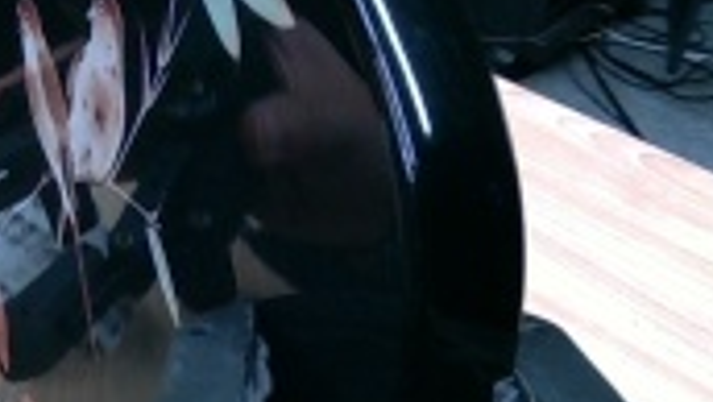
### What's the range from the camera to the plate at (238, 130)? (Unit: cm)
approx. 10.6 centimeters

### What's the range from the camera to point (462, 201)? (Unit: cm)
approx. 8.6 centimeters

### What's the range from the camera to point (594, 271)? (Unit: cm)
approx. 41.2 centimeters

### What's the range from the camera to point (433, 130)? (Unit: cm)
approx. 8.5 centimeters

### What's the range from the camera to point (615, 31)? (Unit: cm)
approx. 196.7 centimeters

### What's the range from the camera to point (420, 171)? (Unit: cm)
approx. 8.5 centimeters

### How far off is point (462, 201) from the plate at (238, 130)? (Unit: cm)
approx. 3.2 centimeters

